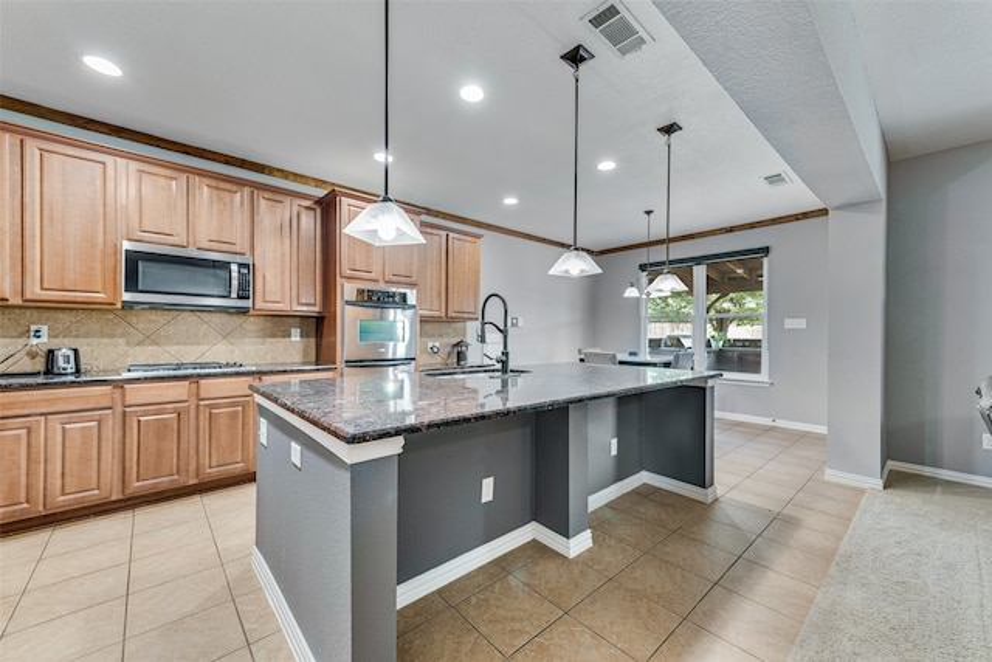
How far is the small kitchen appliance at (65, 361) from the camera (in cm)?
277.7
